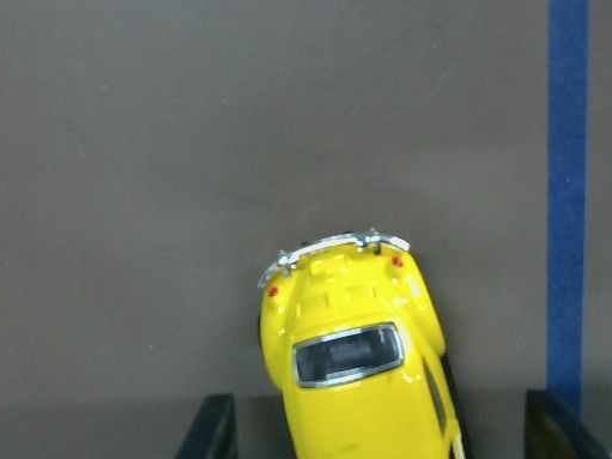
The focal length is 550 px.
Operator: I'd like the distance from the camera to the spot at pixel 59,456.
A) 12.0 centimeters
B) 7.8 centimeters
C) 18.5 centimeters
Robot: C
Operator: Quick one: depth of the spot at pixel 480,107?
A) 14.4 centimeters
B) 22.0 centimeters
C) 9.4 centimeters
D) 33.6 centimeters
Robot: A
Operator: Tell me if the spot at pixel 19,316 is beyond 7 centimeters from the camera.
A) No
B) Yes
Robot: B
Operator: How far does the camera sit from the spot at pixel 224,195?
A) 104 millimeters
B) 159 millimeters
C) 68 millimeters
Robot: B
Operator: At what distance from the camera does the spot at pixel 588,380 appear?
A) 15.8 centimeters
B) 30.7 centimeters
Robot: A
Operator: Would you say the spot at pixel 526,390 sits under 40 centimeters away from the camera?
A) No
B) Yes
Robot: B
